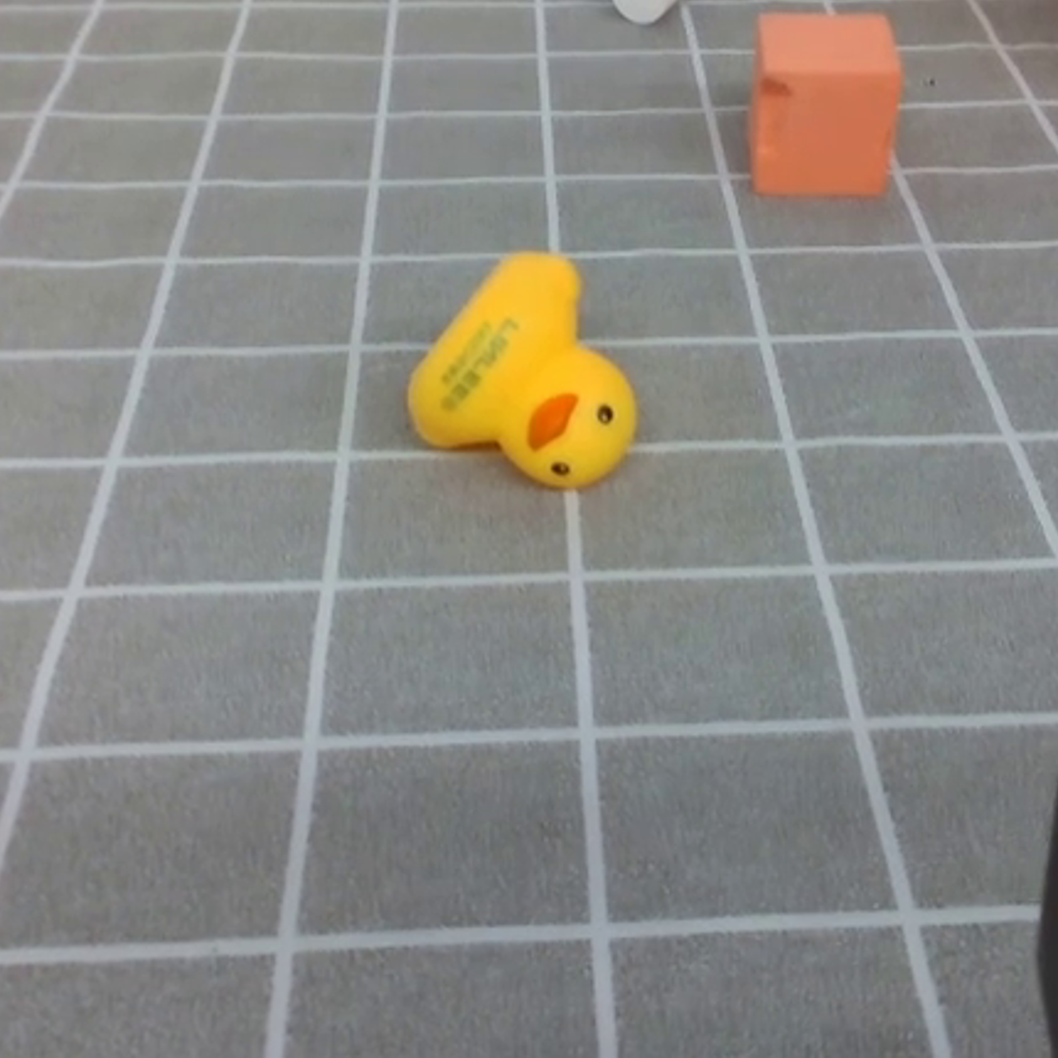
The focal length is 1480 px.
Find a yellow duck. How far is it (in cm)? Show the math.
Position in the image: (510, 382)
Opposite edges: (457, 319), (625, 451)
Apparent span = √((625 - 457)² + (451 - 319)²) = 214 px
True span ≈ 4.4 cm
Depth = focal length × true span / apparent span = 1480 × 4.4 / 214 = 30.4 cm
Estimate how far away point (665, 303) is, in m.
0.375
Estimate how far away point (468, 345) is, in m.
0.298
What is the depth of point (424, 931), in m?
0.238
